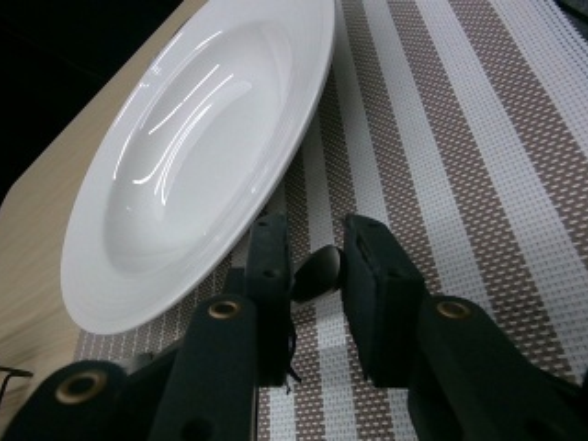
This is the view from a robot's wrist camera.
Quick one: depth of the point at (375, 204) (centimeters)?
14.6

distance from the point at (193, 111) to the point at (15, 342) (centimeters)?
27.0

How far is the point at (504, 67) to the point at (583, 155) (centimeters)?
4.4

